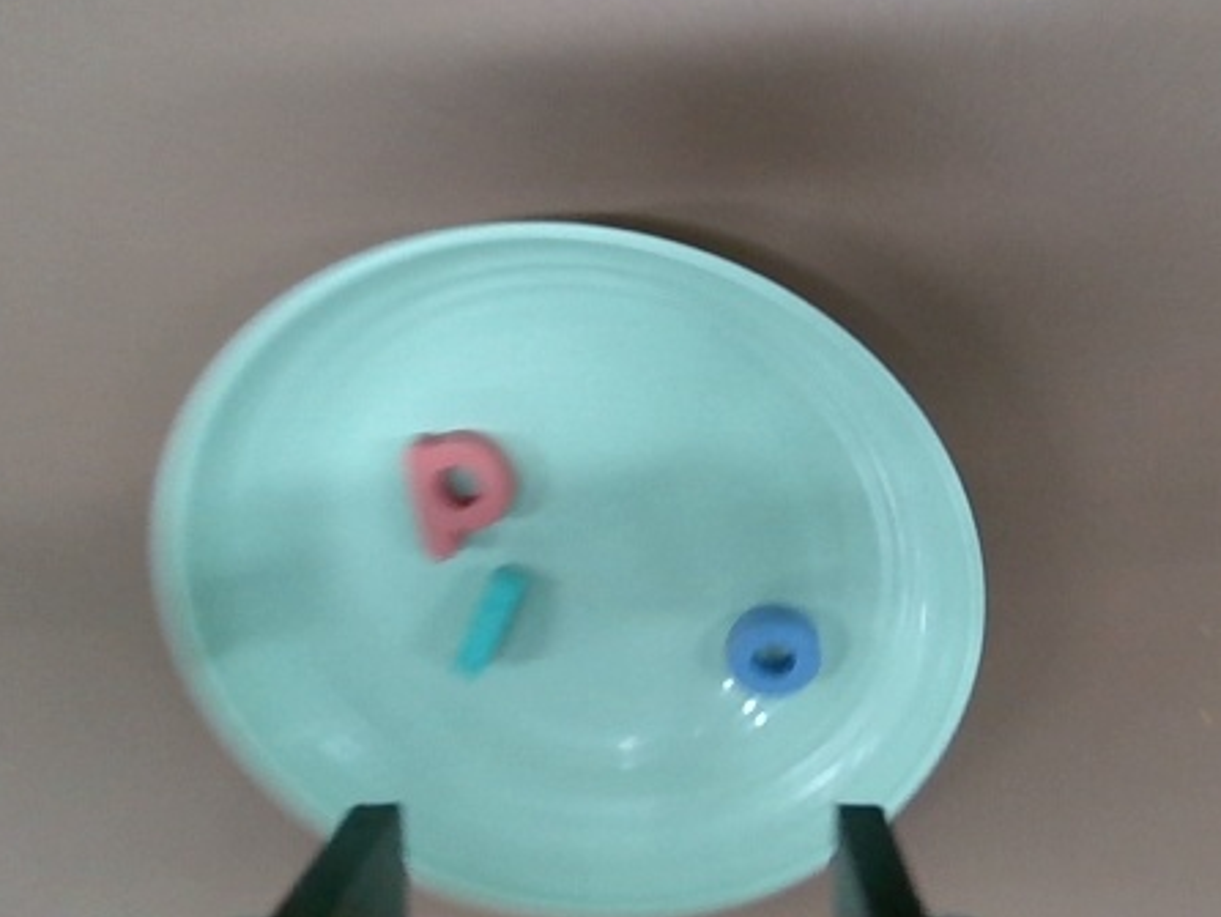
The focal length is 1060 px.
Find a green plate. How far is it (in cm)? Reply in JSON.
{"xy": [715, 453], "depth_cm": 25.8}
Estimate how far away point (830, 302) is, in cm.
24.5
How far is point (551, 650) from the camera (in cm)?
28.7
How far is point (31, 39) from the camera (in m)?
0.23
